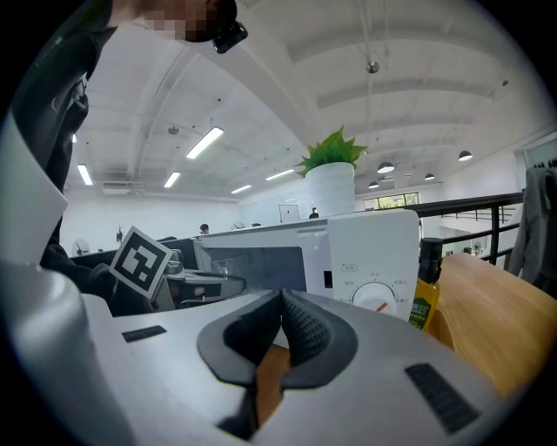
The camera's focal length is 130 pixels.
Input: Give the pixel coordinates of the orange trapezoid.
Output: not in the image
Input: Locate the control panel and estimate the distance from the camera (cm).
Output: 373,252, 10 centimeters
